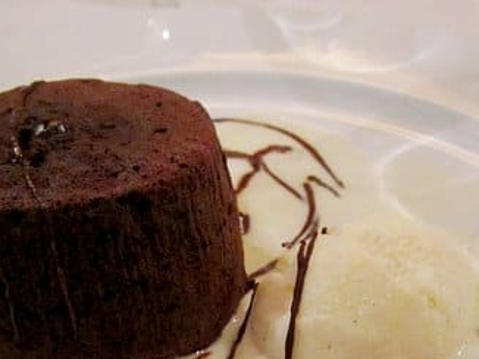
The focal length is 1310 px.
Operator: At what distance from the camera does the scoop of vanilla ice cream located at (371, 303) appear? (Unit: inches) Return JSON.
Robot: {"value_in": 11.3}
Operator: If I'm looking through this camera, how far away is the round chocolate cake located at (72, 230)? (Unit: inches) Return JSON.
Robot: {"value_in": 10.7}
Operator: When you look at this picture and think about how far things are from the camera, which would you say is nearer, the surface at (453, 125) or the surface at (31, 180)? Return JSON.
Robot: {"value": "surface at (31, 180)"}
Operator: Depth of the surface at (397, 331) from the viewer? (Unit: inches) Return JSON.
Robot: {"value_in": 11.2}
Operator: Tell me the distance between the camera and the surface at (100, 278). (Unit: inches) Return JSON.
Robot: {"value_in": 10.9}
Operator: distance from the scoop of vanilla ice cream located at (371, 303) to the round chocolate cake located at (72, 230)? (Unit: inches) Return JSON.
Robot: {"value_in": 2.6}
